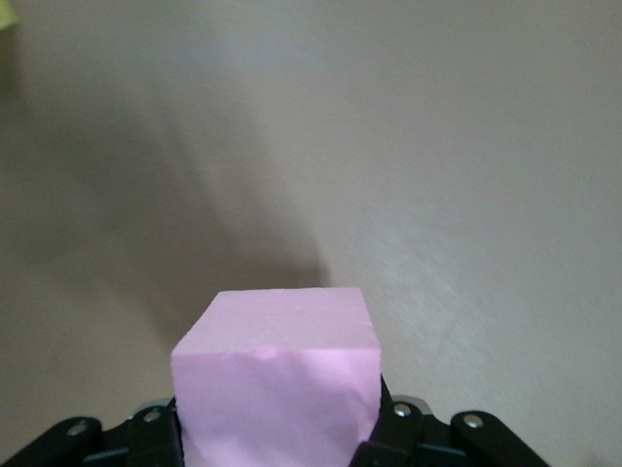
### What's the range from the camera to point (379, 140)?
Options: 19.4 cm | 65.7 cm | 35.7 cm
19.4 cm

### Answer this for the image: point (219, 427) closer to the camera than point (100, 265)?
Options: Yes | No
Yes

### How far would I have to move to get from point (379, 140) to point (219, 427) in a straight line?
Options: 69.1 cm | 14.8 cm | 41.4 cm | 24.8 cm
14.8 cm

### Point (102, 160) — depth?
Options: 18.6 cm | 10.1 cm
18.6 cm

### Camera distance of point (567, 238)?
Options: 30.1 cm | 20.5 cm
20.5 cm

